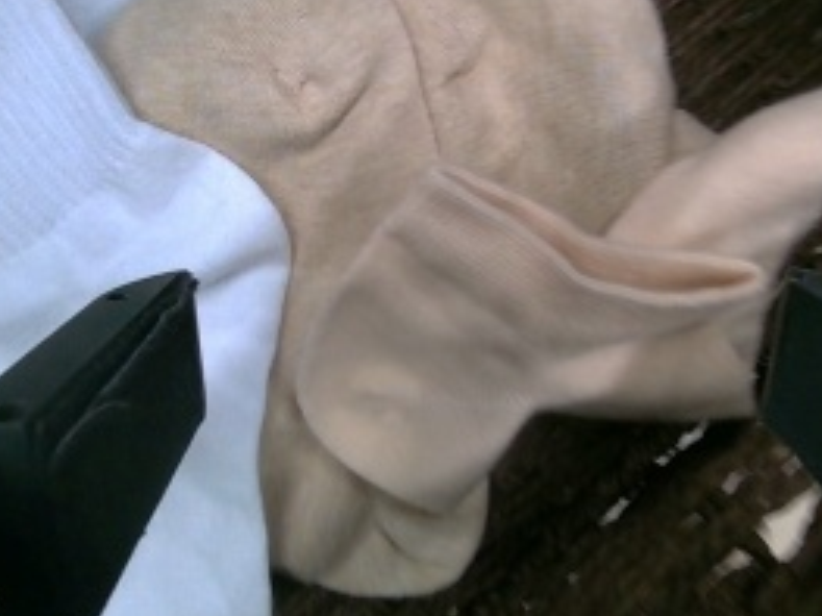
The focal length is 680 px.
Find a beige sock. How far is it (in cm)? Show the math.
Pixel: (504, 317)
Opposite edges: (302, 386), (811, 223)
Size in the image = sqrt((811 - 302)^2 + (386 - 223)^2) = 534 px
True size: about 11.2 cm
Distance = focal length * true size / size in the image = 680 * 11.2 / 534 = 14.3 cm
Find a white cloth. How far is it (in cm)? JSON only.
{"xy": [45, 201], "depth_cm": 14.3}
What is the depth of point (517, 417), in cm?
14.5
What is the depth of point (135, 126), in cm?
13.8
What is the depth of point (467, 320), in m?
0.14
